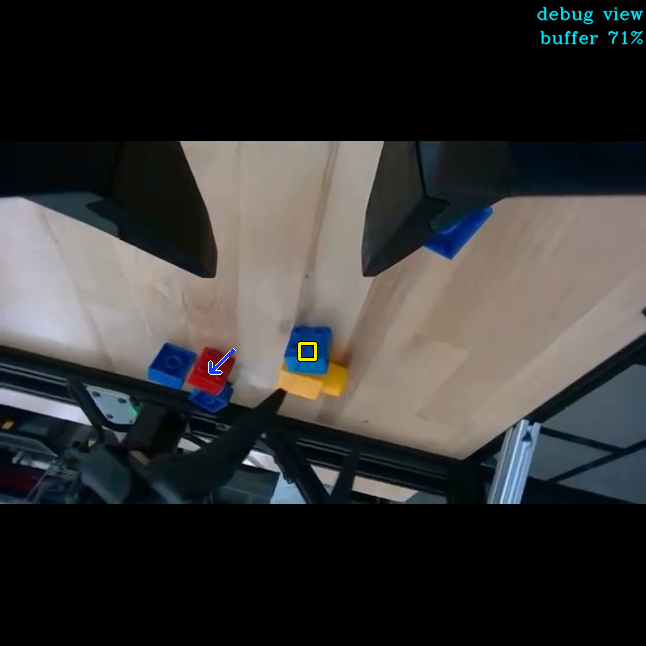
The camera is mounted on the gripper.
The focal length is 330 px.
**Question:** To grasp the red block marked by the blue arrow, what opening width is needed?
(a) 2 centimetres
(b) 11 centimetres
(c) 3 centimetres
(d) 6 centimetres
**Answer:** c

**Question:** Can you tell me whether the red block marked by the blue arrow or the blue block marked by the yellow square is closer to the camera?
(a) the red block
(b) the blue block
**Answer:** b

